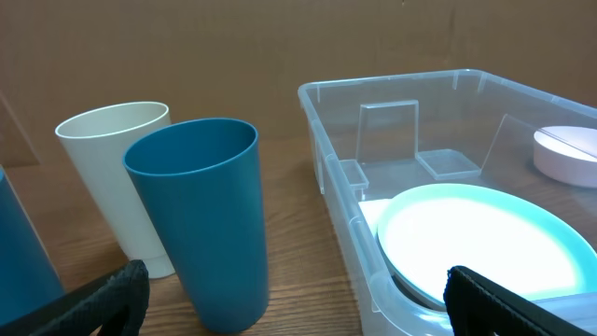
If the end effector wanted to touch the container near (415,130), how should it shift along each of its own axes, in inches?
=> It's 7.2 in right, 3.3 in down and 15.3 in forward.
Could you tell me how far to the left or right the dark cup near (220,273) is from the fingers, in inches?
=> It comes to 2.2 in left.
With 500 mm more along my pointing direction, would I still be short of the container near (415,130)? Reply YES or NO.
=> NO.
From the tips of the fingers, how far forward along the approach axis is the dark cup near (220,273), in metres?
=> 0.091 m.
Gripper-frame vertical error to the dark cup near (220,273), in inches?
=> The gripper's vertical error to the dark cup near (220,273), expressed in its own frame, is 3.6 in down.
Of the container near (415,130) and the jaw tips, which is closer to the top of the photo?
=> The container near (415,130) is closer to the top edge than the jaw tips.
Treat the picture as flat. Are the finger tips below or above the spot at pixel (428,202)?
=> The finger tips appear below the spot at pixel (428,202) in the picture.
